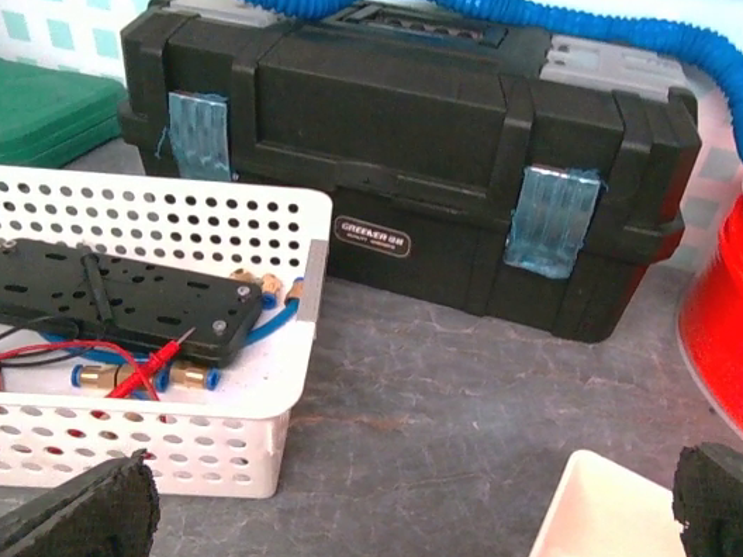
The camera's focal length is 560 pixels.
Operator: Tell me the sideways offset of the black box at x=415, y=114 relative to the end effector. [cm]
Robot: 1.2 cm to the right, approximately.
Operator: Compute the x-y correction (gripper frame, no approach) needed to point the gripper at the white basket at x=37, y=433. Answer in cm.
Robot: Shift 16.6 cm to the left and 10.2 cm down.
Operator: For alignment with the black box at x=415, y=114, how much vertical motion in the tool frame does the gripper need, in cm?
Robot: You need 1.5 cm up.
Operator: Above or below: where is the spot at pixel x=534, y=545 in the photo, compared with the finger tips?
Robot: The spot at pixel x=534, y=545 appears below the finger tips in the photo.
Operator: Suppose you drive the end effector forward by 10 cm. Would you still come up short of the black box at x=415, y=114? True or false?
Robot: true
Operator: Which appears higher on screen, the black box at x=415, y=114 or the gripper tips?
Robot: The black box at x=415, y=114 is higher in the image.
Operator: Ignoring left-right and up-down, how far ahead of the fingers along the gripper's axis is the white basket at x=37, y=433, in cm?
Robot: The white basket at x=37, y=433 is 12.8 cm ahead.
